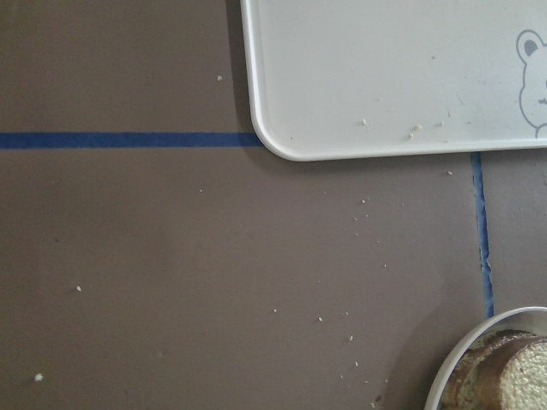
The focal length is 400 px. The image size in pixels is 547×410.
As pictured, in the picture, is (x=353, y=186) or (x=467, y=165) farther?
(x=467, y=165)

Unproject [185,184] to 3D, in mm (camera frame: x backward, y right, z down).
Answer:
(-251, -55, -13)

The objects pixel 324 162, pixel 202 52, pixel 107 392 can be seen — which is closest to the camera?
pixel 107 392

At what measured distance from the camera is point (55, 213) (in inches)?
8.95

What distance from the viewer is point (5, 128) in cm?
22.3

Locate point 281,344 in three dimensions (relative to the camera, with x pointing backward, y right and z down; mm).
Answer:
(-262, 5, 91)

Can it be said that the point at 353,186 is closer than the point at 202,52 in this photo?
No

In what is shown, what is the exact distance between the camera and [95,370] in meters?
0.227

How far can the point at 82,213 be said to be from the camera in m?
0.232

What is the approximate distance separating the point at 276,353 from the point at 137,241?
4.49 inches

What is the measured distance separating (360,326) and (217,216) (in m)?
0.127

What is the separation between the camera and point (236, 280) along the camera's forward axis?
256 millimetres

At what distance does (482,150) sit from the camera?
1.073ft

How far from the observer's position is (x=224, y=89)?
0.262 metres

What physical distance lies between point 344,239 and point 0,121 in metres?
0.222

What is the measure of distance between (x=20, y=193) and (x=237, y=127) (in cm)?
13.2

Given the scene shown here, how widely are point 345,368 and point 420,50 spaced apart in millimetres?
246

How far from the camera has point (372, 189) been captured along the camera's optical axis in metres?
0.292

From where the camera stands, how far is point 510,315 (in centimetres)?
29.4

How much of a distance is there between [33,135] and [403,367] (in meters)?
0.285

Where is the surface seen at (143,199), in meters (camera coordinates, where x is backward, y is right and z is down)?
(-0.242, -0.079, -0.003)

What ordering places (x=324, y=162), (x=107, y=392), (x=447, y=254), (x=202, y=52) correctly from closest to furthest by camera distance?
(x=107, y=392)
(x=202, y=52)
(x=324, y=162)
(x=447, y=254)
